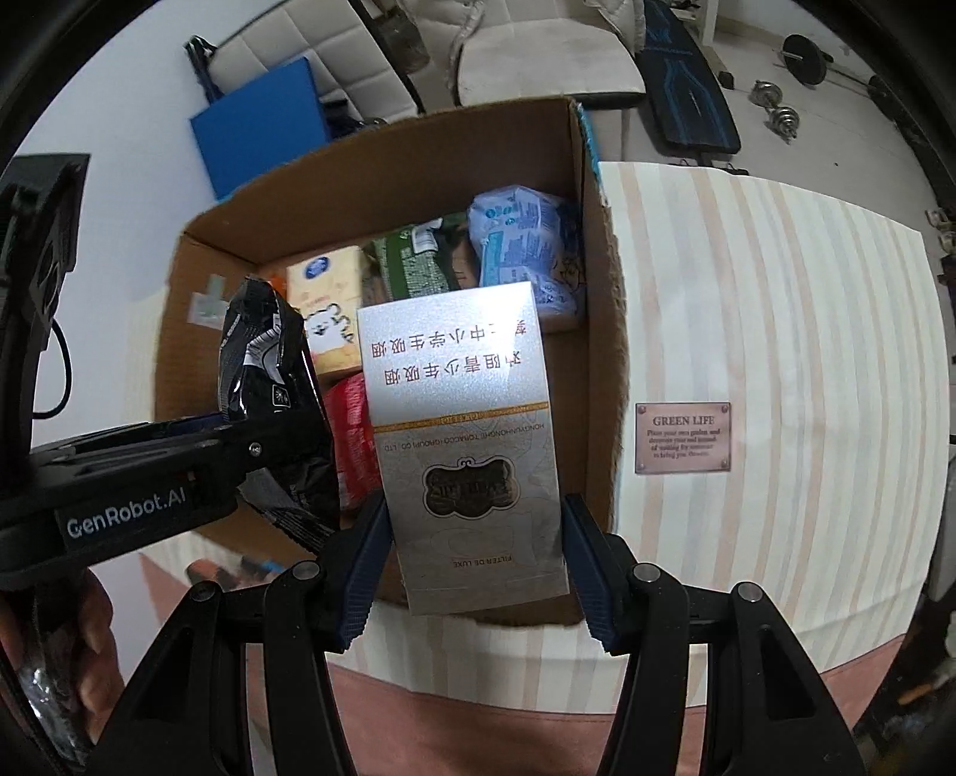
The silver carton — how wide is it in reality?
a) 4.8 cm b) 50.9 cm c) 10.6 cm d) 23.2 cm
-> a
need distance the silver carton at (460, 430) to the bare striped table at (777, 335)
a) 14.4 cm b) 24.4 cm c) 8.5 cm
-> b
Give the depth of the small plaque relative to the camera.
a) 21.2 cm b) 12.7 cm
-> a
Which is closer to where the photo was taken from, the bare striped table or the silver carton?
a) the bare striped table b) the silver carton
-> b
